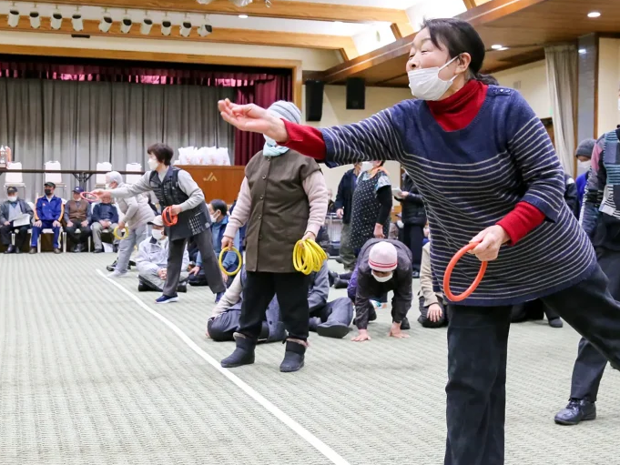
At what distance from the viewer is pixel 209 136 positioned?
18.2 m

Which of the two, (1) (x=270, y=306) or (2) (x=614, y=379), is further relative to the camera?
(1) (x=270, y=306)

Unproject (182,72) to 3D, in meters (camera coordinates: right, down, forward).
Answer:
(-2.64, -3.32, 16.71)

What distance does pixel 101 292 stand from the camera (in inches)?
311

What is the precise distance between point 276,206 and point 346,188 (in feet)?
14.1

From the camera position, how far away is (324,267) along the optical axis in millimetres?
6113

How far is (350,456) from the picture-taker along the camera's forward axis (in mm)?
2826

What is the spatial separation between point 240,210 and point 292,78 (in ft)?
41.3

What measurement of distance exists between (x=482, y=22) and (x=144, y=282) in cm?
590

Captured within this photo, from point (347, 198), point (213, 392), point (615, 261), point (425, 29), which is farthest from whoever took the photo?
point (347, 198)

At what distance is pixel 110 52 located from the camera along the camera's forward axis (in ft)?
51.8

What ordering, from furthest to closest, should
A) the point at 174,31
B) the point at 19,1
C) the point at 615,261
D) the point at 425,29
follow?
the point at 174,31 → the point at 19,1 → the point at 615,261 → the point at 425,29

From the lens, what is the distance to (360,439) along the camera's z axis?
9.97 feet

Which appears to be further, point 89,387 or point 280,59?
point 280,59

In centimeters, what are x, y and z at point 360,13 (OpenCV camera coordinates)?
(85, -372, 1377)

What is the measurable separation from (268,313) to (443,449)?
2578 mm

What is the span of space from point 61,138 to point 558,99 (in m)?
10.4

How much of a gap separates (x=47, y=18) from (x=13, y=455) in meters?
13.1

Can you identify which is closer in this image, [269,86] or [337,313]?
[337,313]

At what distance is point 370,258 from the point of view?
5039 millimetres

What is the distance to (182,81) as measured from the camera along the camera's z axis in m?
17.1

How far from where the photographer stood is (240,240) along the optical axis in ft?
28.0

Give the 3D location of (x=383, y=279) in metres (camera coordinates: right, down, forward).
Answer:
(0.46, 0.29, 5.10)
